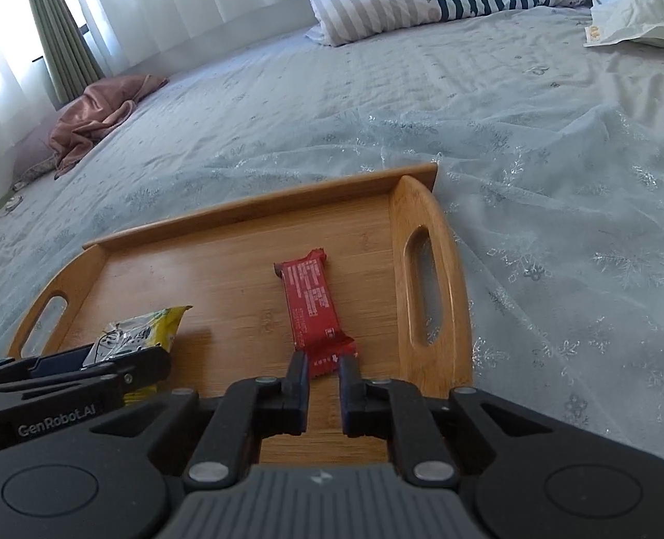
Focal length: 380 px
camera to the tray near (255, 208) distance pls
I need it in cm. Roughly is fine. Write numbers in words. thirty-two centimetres
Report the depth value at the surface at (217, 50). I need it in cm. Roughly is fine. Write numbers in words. one hundred thirty-three centimetres
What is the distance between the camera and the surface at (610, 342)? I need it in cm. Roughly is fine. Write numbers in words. sixteen centimetres
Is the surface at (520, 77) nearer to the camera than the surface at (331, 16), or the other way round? the surface at (520, 77)
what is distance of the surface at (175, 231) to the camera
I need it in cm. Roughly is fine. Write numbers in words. thirty-four centimetres
